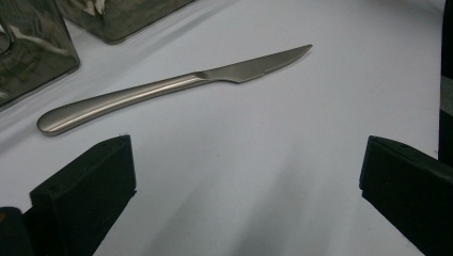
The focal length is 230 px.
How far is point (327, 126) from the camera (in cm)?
17.4
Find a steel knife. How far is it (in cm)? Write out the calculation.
Position in the image: (159, 89)
Edge pixels: (38, 126), (309, 49)
Size in the image = √((309 - 38)² + (126 - 49)²) = 282 px
Physical size ≈ 22.9 cm
Depth = focal length · physical size / size in the image = 230 · 22.9 / 282 = 18.7 cm
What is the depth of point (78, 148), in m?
0.138
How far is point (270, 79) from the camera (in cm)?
19.8
